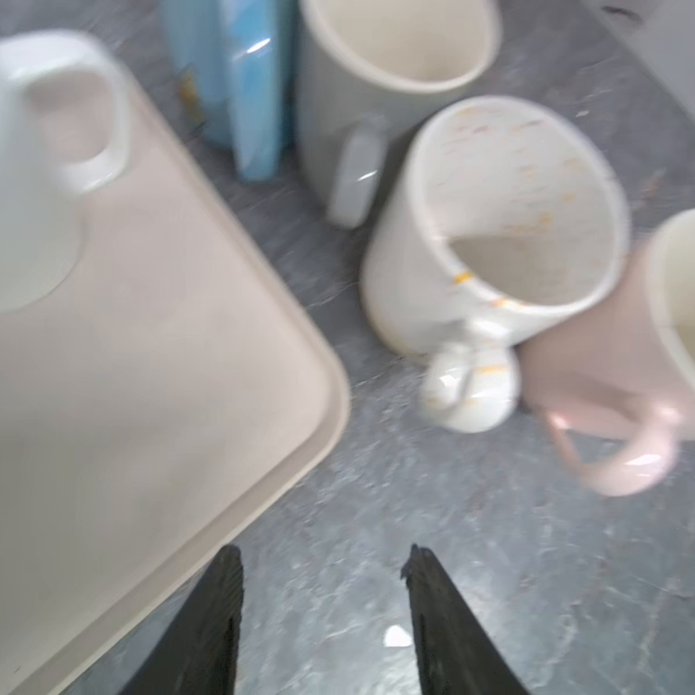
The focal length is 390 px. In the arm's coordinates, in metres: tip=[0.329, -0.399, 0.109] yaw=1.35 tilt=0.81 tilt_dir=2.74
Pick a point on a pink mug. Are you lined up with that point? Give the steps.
Pink mug: pixel (615, 380)
Spot straight below the gripper: (287, 527)
Gap right in the image: about 0.120 m
Gap up in the image: about 0.053 m
Image right, in the arm's axes = (cos(yaw), sin(yaw)) = (cos(1.35), sin(1.35)) = (0.219, 0.976)
Image up, in the arm's axes = (-sin(yaw), cos(yaw)) = (-0.976, 0.219)
Move = gap right * image right + gap up * image up = 0.120 * (0.219, 0.976) + 0.053 * (-0.976, 0.219) = (-0.025, 0.129) m
Target = tip + move = (0.329, -0.399) + (-0.025, 0.129) = (0.304, -0.270) m
Distance to move = sqrt((-0.025)^2 + 0.129^2) = 0.131 m
Lined up (within 0.02 m)? 0.131 >= 0.02, so no
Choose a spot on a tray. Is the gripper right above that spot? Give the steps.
Tray: pixel (59, 445)
Spot straight below the gripper: (287, 527)
Gap right in the image: about -0.106 m
Gap up in the image: about 0.035 m
Image right, in the arm's axes = (cos(yaw), sin(yaw)) = (cos(1.35), sin(1.35)) = (0.219, 0.976)
Image up, in the arm's axes = (-sin(yaw), cos(yaw)) = (-0.976, 0.219)
Move = gap right * image right + gap up * image up = -0.106 * (0.219, 0.976) + 0.035 * (-0.976, 0.219) = (-0.057, -0.096) m
Target = tip + move = (0.329, -0.399) + (-0.057, -0.096) = (0.272, -0.495) m
Distance to move = sqrt((-0.057)^2 + (-0.096)^2) = 0.112 m
Lined up (within 0.02 m)? 0.112 >= 0.02, so no
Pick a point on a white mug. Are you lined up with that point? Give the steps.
White mug: pixel (499, 242)
Spot straight below the gripper: (287, 527)
Gap right in the image: about 0.110 m
Gap up in the image: about 0.135 m
Image right, in the arm's axes = (cos(yaw), sin(yaw)) = (cos(1.35), sin(1.35)) = (0.219, 0.976)
Image up, in the arm's axes = (-sin(yaw), cos(yaw)) = (-0.976, 0.219)
Move = gap right * image right + gap up * image up = 0.110 * (0.219, 0.976) + 0.135 * (-0.976, 0.219) = (-0.108, 0.137) m
Target = tip + move = (0.329, -0.399) + (-0.108, 0.137) = (0.221, -0.262) m
Distance to move = sqrt((-0.108)^2 + 0.137^2) = 0.174 m
Lined up (within 0.02 m)? 0.174 >= 0.02, so no
